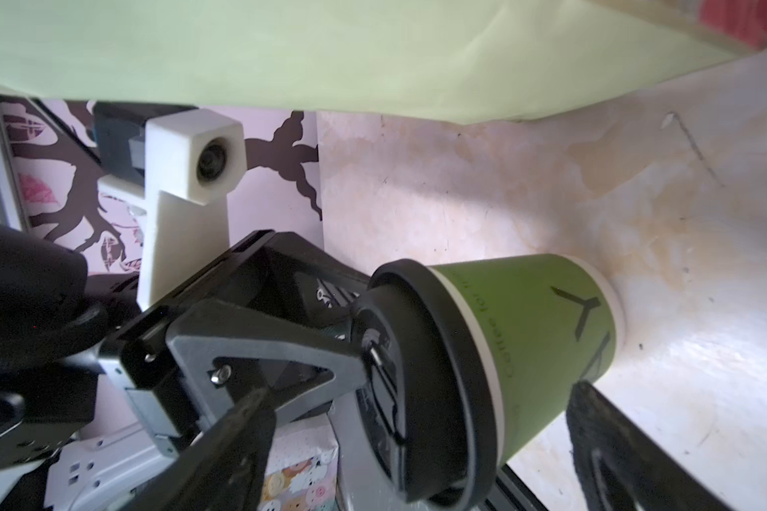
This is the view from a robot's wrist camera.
If air were blown at the black-lidded small green paper cup at x=503, y=329 from the photo's middle outward, which way would the black-lidded small green paper cup at x=503, y=329 be pushed, right or left? -> right
Scanning the photo from top to bottom, do you reach the black-lidded small green paper cup at x=503, y=329 before the black lid at x=427, y=414? -> yes
